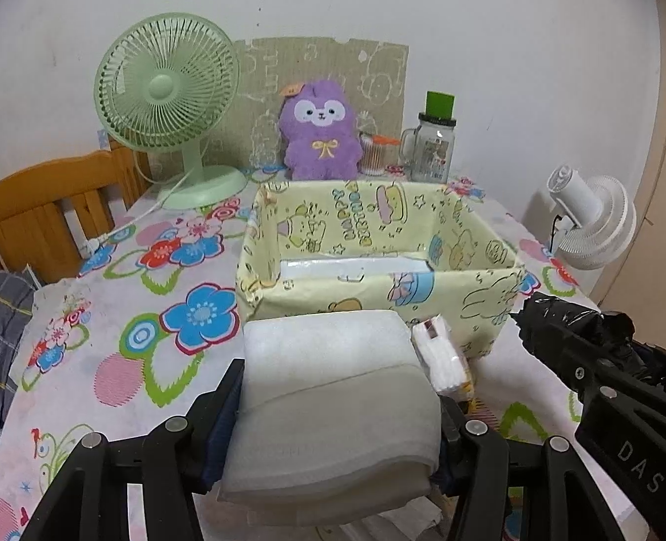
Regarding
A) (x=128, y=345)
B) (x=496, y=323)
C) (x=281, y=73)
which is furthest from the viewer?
(x=281, y=73)

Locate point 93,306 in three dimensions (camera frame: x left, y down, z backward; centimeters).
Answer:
(27.9, 3.8, -27.3)

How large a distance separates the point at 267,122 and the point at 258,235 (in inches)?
17.78

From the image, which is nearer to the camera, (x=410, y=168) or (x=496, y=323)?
(x=496, y=323)

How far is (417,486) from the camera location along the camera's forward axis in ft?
0.23

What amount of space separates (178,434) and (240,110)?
0.62 m

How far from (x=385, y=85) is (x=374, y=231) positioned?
0.42 meters

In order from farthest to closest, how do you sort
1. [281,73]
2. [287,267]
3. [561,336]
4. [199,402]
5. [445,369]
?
1. [281,73]
2. [287,267]
3. [445,369]
4. [561,336]
5. [199,402]

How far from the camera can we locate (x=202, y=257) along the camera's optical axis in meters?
0.35

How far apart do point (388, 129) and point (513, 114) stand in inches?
13.62

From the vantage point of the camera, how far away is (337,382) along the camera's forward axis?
92mm

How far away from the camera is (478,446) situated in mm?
65

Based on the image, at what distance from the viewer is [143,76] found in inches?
11.32

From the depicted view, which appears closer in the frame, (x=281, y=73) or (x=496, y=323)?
(x=496, y=323)

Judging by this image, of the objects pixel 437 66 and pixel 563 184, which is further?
pixel 563 184

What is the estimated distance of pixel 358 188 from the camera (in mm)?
292

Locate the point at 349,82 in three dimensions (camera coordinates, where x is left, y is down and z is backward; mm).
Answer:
(-37, -386, -540)

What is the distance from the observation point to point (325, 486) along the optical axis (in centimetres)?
6.3

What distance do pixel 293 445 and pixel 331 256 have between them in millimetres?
262

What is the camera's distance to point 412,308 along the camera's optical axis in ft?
0.60

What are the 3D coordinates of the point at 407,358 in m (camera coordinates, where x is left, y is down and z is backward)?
(-0.027, 0.031, -0.104)

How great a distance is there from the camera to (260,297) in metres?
0.16

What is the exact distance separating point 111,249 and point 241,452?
43.1 centimetres
